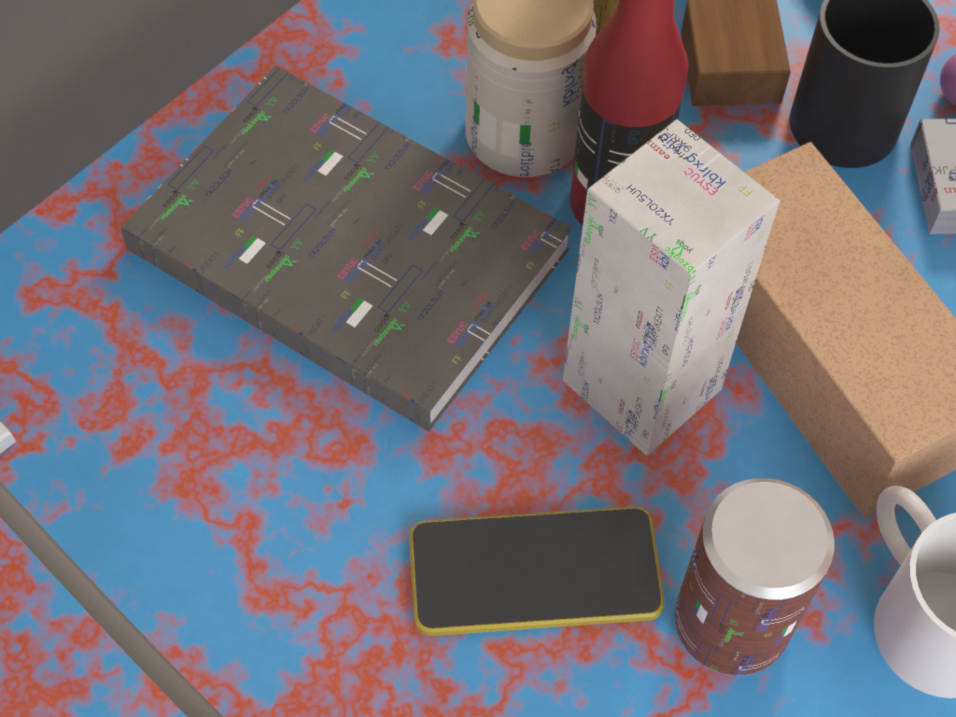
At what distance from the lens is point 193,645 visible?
88.2cm

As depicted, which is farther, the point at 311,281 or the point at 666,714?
the point at 311,281

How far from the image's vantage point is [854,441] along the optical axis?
89.7 centimetres

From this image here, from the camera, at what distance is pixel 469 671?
0.878m

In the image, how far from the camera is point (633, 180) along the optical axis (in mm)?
803

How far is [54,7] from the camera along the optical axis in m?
1.101

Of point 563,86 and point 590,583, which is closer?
point 590,583

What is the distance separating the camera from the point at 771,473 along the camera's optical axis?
943 millimetres

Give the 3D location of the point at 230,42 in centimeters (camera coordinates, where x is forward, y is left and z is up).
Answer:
(128.9, 20.2, 25.8)

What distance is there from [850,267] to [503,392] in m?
0.219

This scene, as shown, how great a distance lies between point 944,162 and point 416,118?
349 mm

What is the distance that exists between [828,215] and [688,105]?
0.176 meters

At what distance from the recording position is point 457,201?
1.009 m

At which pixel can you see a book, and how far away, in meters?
(349, 244), 0.991 meters

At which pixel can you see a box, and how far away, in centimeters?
(850,336), 90.4 centimeters

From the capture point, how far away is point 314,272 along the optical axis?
980mm

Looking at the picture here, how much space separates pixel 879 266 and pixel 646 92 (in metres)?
0.172

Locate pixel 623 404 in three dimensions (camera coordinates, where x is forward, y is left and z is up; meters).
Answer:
(0.927, -0.085, -0.027)

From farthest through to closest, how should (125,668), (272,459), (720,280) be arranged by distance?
(272,459) → (125,668) → (720,280)
